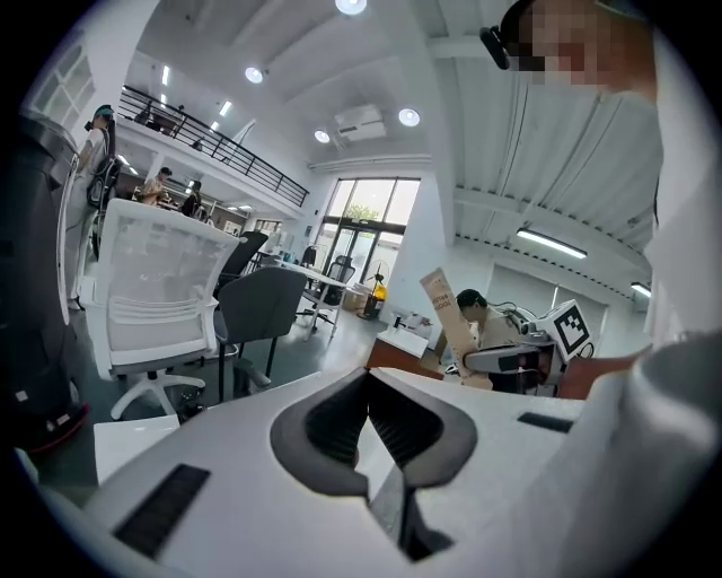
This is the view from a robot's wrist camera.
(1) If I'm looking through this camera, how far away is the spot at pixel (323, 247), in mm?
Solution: Roughly 5570 mm.
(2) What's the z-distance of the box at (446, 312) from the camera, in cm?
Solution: The depth is 24.6 cm.
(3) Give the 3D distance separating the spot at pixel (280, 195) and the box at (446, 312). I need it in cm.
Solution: That's roughly 629.9 cm.
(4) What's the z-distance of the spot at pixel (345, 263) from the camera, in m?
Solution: Its depth is about 2.656 m.
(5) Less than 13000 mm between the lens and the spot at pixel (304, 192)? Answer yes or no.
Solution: yes
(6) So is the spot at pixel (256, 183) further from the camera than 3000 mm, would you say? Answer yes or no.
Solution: yes
